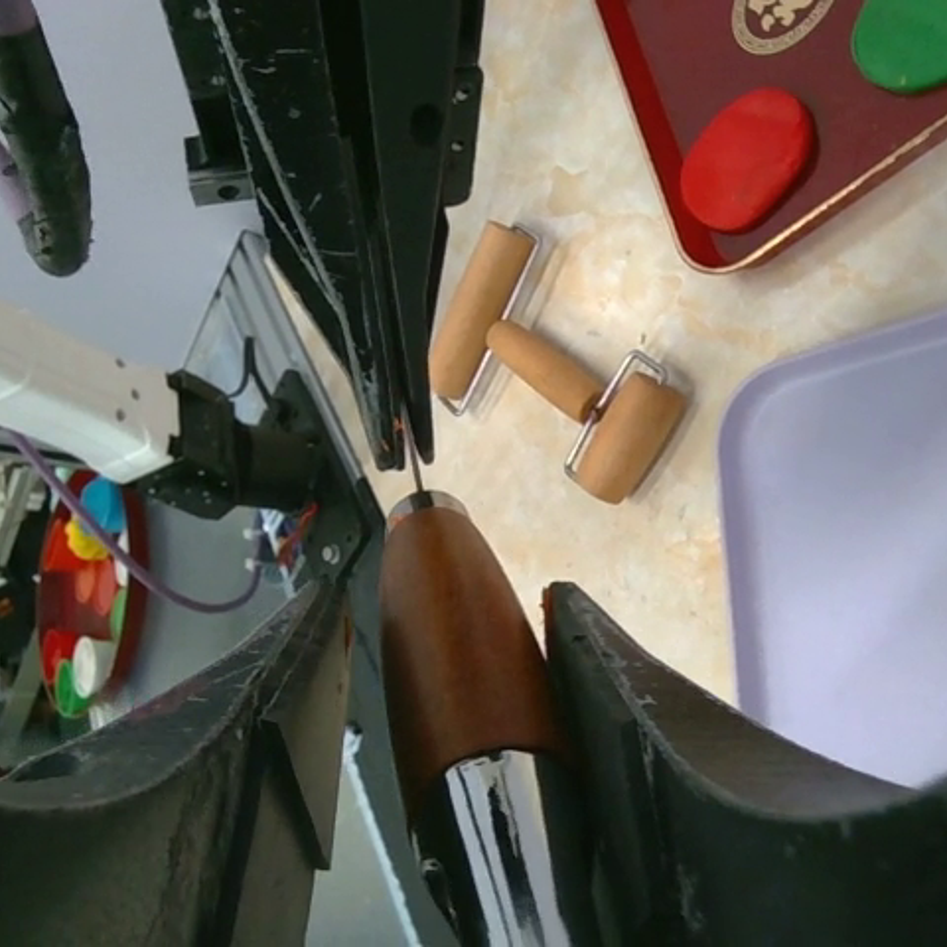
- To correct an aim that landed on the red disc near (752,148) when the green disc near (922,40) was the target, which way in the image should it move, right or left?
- Right
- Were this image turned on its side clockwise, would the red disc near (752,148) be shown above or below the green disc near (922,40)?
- Above
